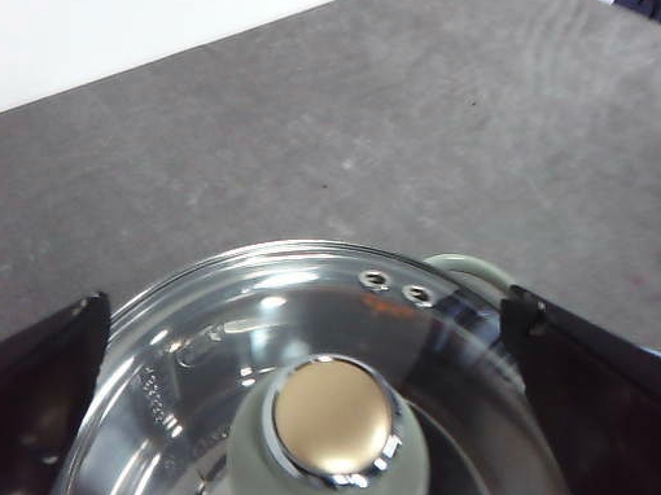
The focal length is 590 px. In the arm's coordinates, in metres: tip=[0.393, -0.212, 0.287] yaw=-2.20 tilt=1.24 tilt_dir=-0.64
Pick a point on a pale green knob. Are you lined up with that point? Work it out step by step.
Pale green knob: pixel (331, 420)
Going straight down, the gripper lands at: (304, 482)
Offset right in the image: about 0.009 m
Offset up in the image: about 0.019 m
Image right, in the arm's axes = (cos(yaw), sin(yaw)) = (cos(-2.20), sin(-2.20)) = (-0.589, -0.808)
Image up, in the arm's axes = (-sin(yaw), cos(yaw)) = (0.808, -0.589)
Move = offset right * image right + offset up * image up = 0.009 * (-0.589, -0.808) + 0.019 * (0.808, -0.589) = (0.010, -0.018) m
New position = tip + move = (0.393, -0.212) + (0.010, -0.018) = (0.403, -0.230) m
Distance to move = sqrt(0.010^2 + (-0.018)^2) = 0.021 m
Lined up (within 0.02 m)? 0.021 >= 0.02, so no
